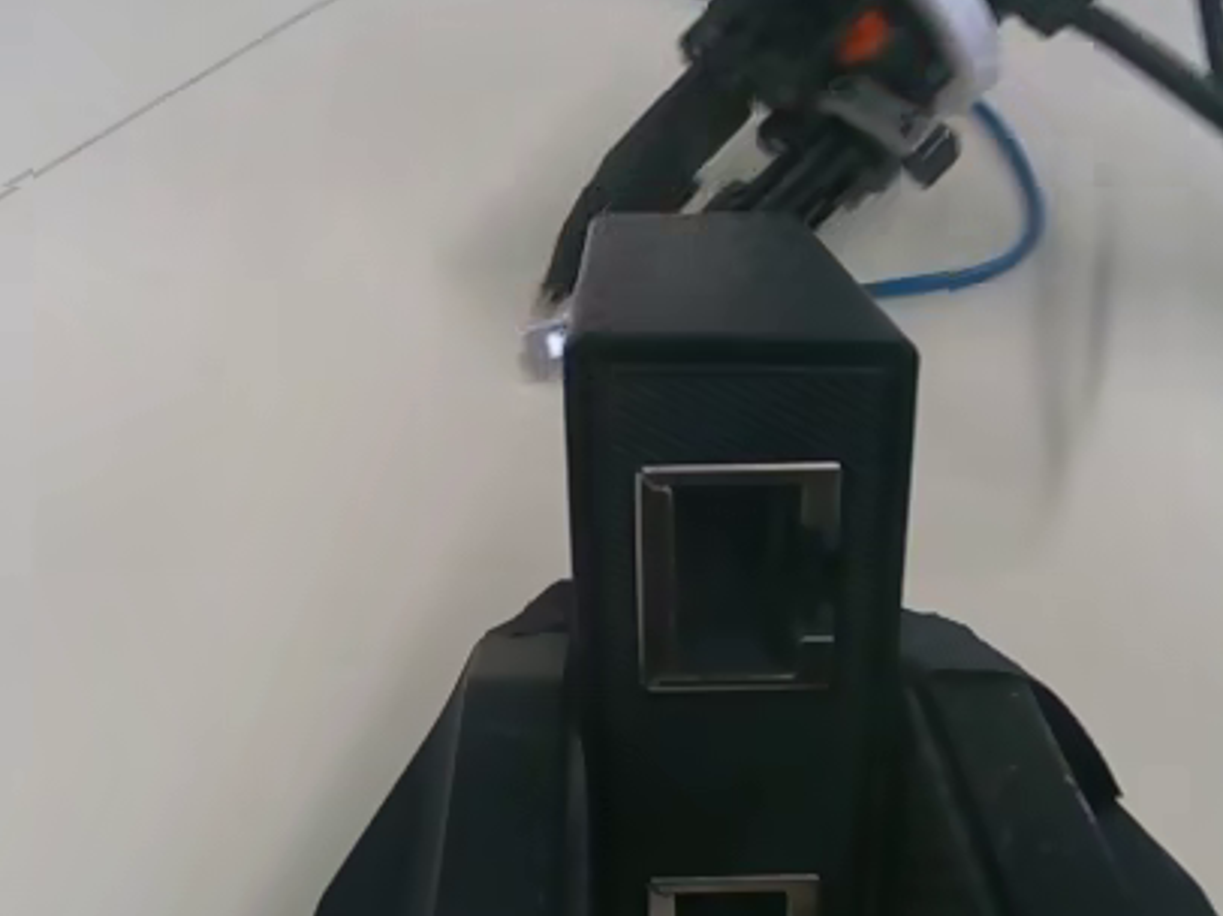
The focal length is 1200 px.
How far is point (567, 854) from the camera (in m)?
0.065
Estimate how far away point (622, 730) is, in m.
0.073
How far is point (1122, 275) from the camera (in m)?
0.371
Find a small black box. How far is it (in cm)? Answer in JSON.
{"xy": [736, 375], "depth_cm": 6.8}
